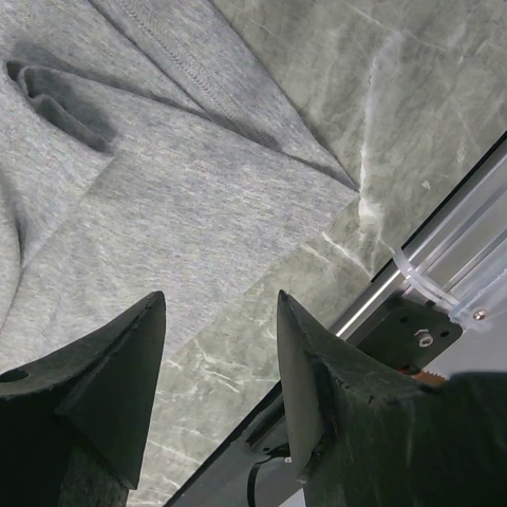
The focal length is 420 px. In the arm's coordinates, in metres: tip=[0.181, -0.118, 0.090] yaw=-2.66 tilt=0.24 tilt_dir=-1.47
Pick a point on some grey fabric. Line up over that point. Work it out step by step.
Grey fabric: at (131, 158)
Going straight down, the gripper lands at: (210, 190)
Error right in the image ≈ -0.037 m
Error up in the image ≈ 0.019 m
Image right, in the arm's axes = (cos(yaw), sin(yaw)) = (cos(-2.66), sin(-2.66)) = (-0.886, -0.463)
Image up, in the arm's axes = (-sin(yaw), cos(yaw)) = (0.463, -0.886)
Move = error right · image right + error up · image up = -0.037 · (-0.886, -0.463) + 0.019 · (0.463, -0.886) = (0.042, 0.000) m
New position = tip + move = (0.181, -0.118) + (0.042, 0.000) = (0.223, -0.118) m
Distance to move = √(0.042² + 0.000²) = 0.042 m
Lined up to begin with (within 0.02 m)? 0.042 ≥ 0.02, so no
